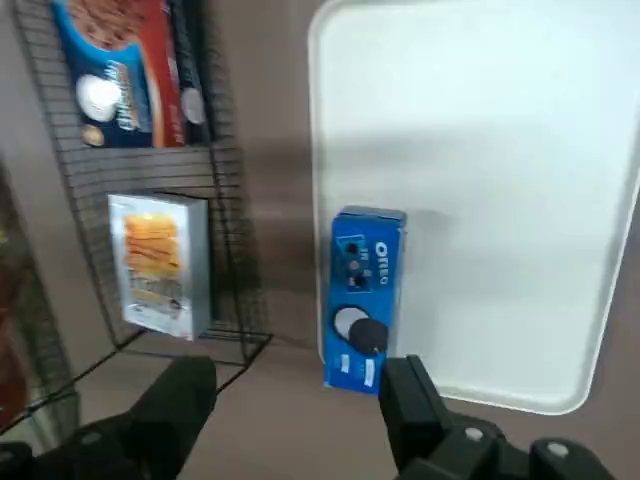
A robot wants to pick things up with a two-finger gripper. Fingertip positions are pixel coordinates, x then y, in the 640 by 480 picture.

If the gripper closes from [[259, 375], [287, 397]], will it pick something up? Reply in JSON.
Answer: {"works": false, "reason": "misses"}

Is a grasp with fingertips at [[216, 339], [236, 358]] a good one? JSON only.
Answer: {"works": false, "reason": "misses"}

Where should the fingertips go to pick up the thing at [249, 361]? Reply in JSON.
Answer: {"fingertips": [[233, 357], [253, 376]]}

